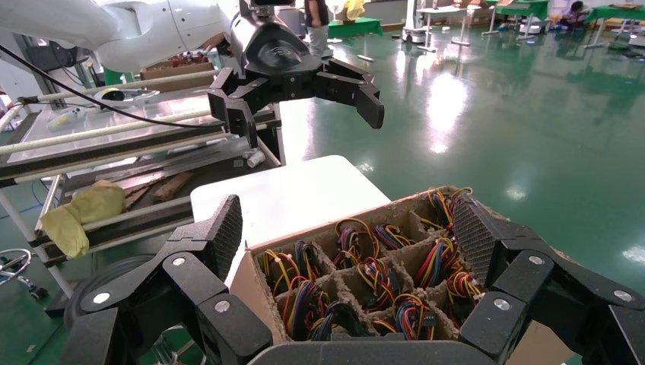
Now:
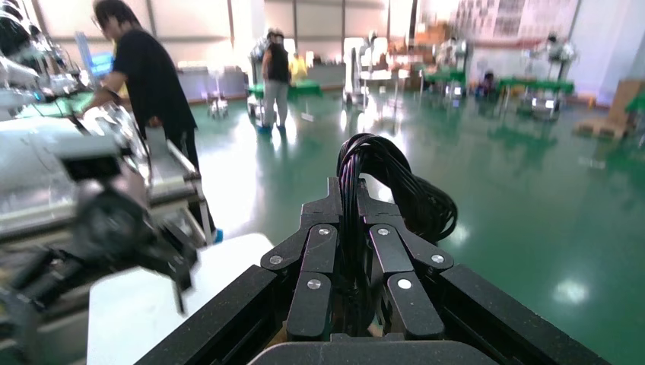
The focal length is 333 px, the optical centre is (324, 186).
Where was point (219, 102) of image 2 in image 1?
hidden
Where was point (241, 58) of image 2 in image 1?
out of view
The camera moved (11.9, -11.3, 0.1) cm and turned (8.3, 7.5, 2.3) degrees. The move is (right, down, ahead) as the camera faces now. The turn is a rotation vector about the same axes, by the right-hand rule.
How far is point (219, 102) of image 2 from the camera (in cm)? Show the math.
Match in image 1: hidden, so can't triangulate
Depth by eye: about 503.5 cm
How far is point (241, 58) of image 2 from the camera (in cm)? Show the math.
Match in image 1: out of view, so can't triangulate
Depth by eye: about 513.7 cm
